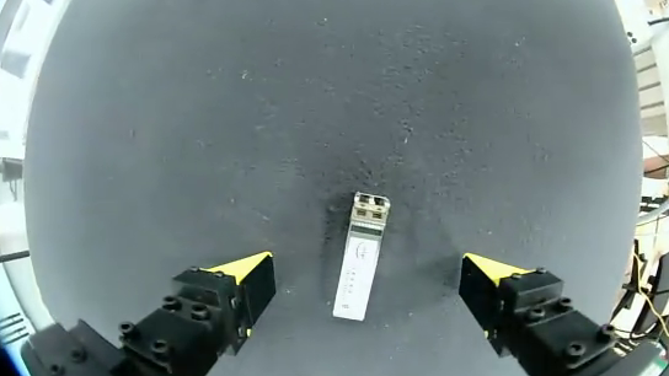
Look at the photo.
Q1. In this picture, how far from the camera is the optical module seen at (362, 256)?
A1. 9.8 cm.

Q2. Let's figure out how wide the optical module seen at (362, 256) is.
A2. 1.4 cm.

